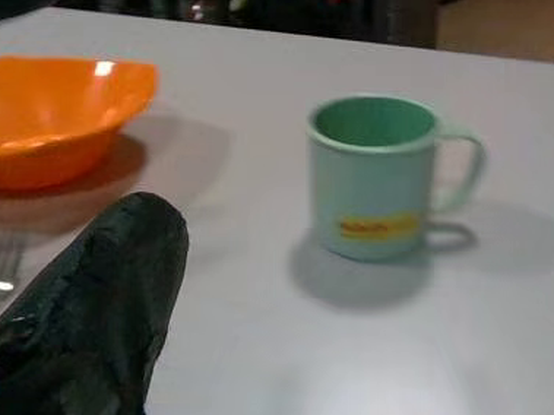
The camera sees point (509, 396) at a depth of 25.6 cm.
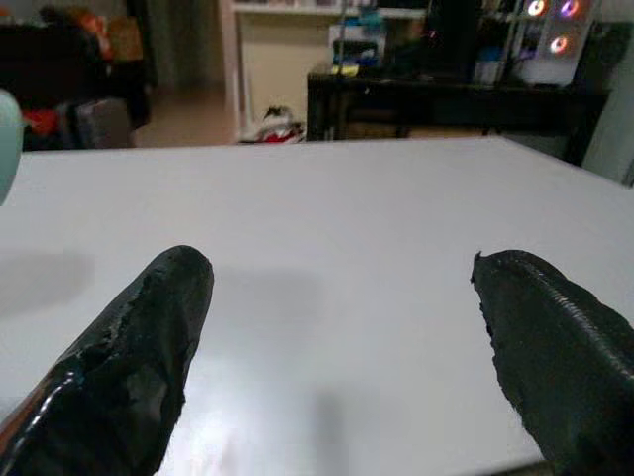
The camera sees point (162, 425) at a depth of 7.1 cm.
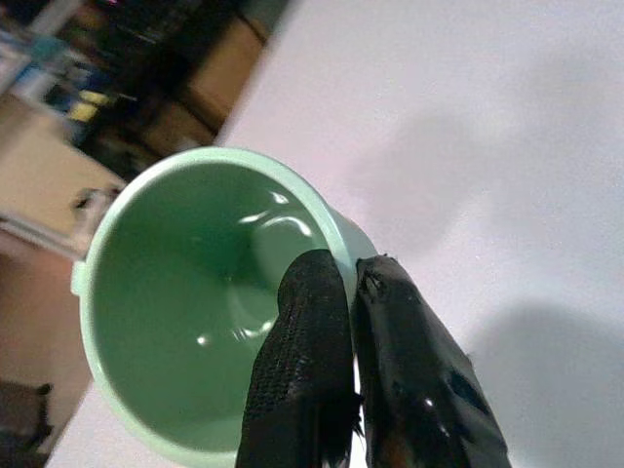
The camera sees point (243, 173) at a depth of 11.9 cm.
